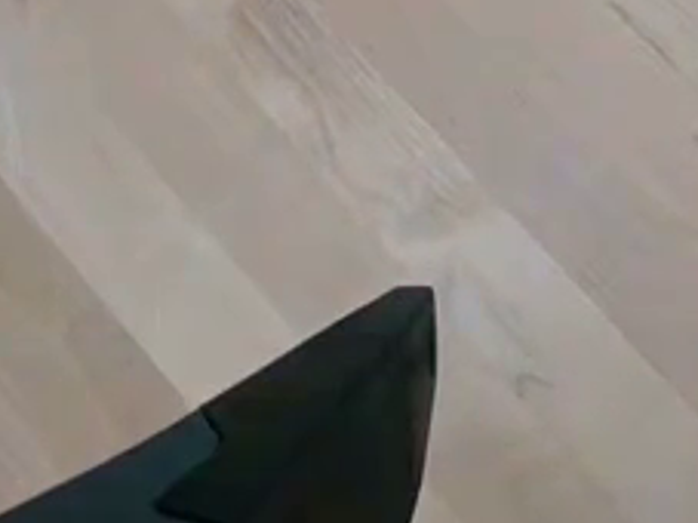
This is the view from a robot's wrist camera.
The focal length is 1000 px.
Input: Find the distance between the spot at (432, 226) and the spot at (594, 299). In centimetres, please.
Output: 7.2 cm
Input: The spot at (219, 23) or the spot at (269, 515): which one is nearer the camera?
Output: the spot at (269, 515)
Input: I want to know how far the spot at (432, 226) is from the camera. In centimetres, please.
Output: 40.6 cm
